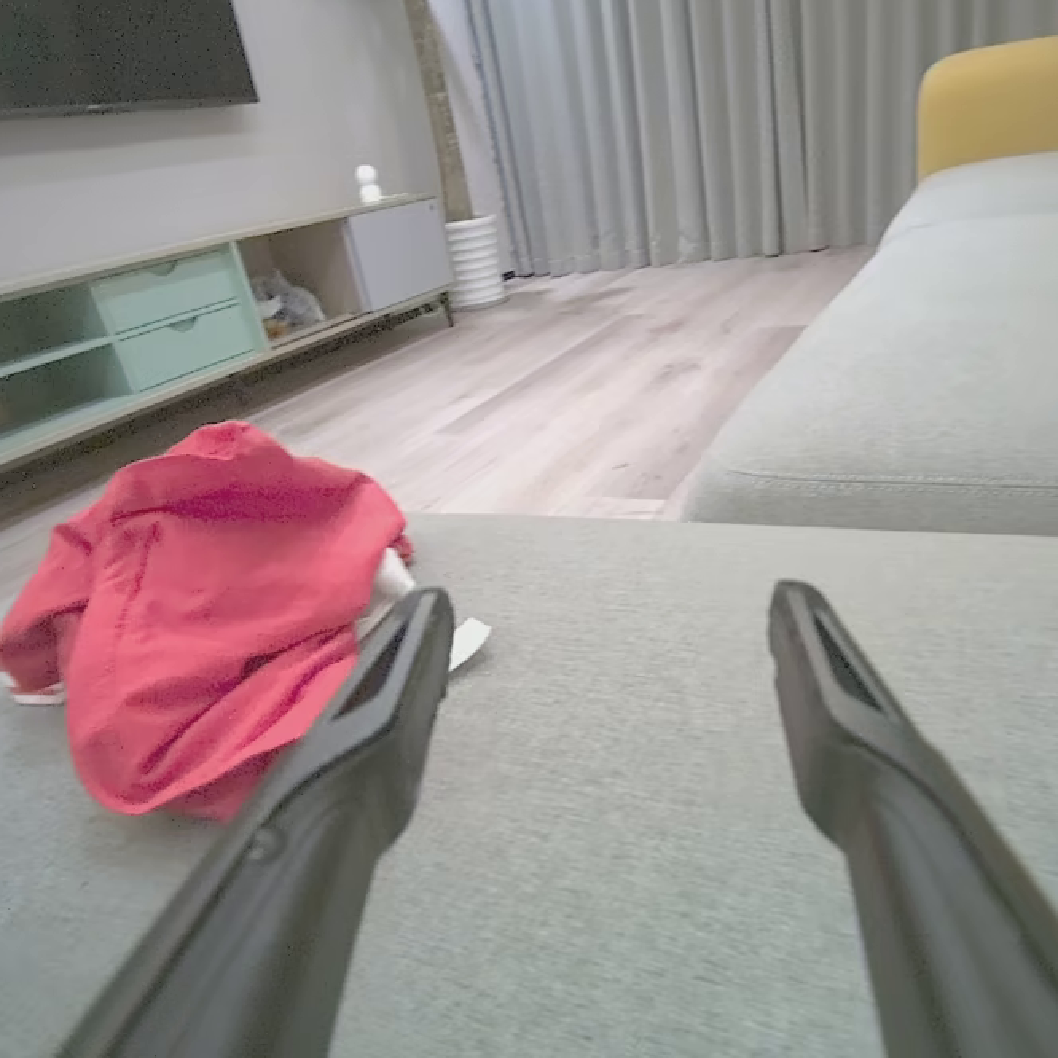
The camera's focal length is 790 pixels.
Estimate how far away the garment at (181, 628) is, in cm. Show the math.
Real span ~ 15.6 cm
Endpoints: (75, 767), (315, 457)
Span in the image = sqrt((315 - 75)**2 + (767 - 457)**2) = 392 px
Distance = focal length * real span / span in the image = 790 * 15.6 / 392 = 31.4 cm
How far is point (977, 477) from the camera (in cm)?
52.1
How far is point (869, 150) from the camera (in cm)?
317.8
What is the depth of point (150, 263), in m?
1.994
